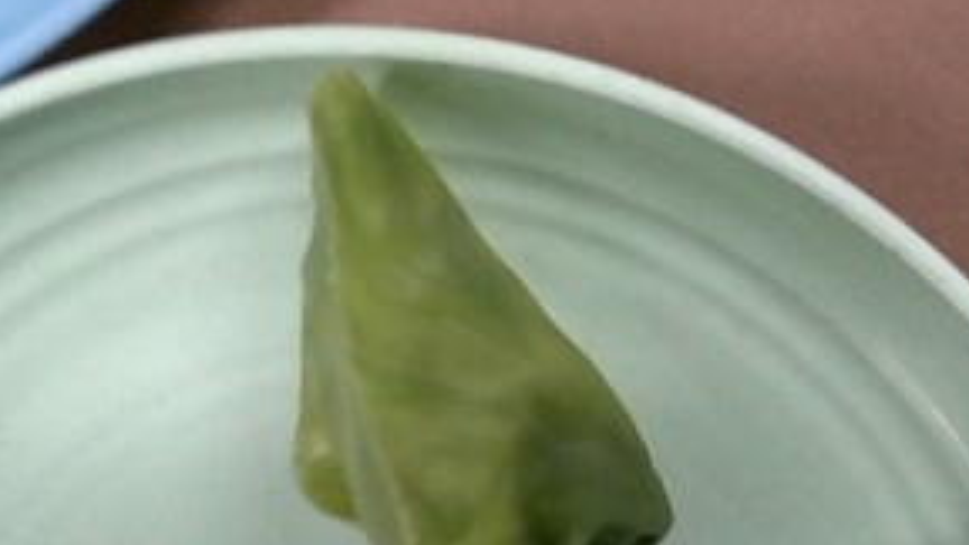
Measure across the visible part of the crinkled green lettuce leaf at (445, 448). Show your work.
Physical size ~ 3.1 cm
Opposite edges: (336, 521), (584, 357)
Size in the image = sqrt((584 - 336)**2 + (521 - 357)**2) = 297 px
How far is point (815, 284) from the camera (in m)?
0.151
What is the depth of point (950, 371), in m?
0.148
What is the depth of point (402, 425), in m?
0.116
